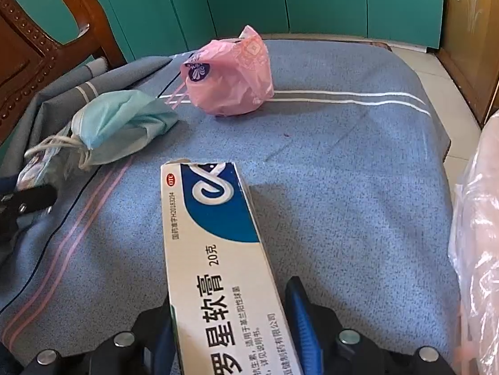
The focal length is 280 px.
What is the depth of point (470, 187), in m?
0.088
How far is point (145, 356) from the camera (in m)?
0.072
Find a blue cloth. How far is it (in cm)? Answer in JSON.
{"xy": [331, 177], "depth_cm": 15.4}
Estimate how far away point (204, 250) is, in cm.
11.4
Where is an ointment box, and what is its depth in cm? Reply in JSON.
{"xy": [224, 284], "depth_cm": 10.4}
